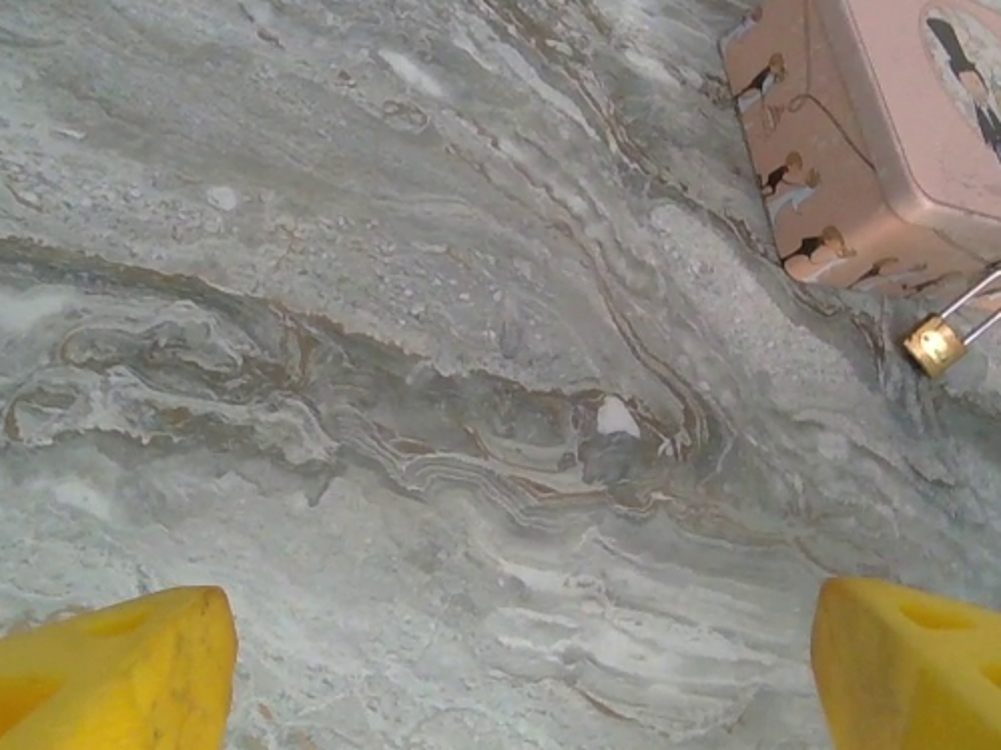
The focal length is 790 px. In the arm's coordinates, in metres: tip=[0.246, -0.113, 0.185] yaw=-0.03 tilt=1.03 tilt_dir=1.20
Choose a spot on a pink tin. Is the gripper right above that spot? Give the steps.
Pink tin: at (929, 149)
Where the gripper would land: (231, 696)
Offset right in the image ≈ 0.275 m
Offset up in the image ≈ 0.247 m
Image right, in the arm's axes = (cos(yaw), sin(yaw)) = (cos(-0.03), sin(-0.03)) = (1.000, -0.030)
Image up, in the arm's axes = (-sin(yaw), cos(yaw)) = (0.030, 1.000)
Move = offset right × image right + offset up × image up = 0.275 × (1.000, -0.030) + 0.247 × (0.030, 1.000) = (0.282, 0.239) m
New position = tip + move = (0.246, -0.113) + (0.282, 0.239) = (0.528, 0.126) m
Distance to move = √(0.282² + 0.239²) = 0.370 m
Lined up (within 0.02 m)? 0.370 ≥ 0.02, so no
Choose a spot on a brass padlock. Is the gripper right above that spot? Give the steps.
Brass padlock: at (933, 343)
Where the gripper would land: (231, 696)
Offset right in the image ≈ 0.349 m
Offset up in the image ≈ 0.189 m
Image right, in the arm's axes = (cos(yaw), sin(yaw)) = (cos(-0.03), sin(-0.03)) = (1.000, -0.030)
Image up, in the arm's axes = (-sin(yaw), cos(yaw)) = (0.030, 1.000)
Move = offset right × image right + offset up × image up = 0.349 × (1.000, -0.030) + 0.189 × (0.030, 1.000) = (0.355, 0.179) m
New position = tip + move = (0.246, -0.113) + (0.355, 0.179) = (0.601, 0.066) m
Distance to move = √(0.355² + 0.179²) = 0.398 m
Lined up (within 0.02 m)? 0.398 ≥ 0.02, so no
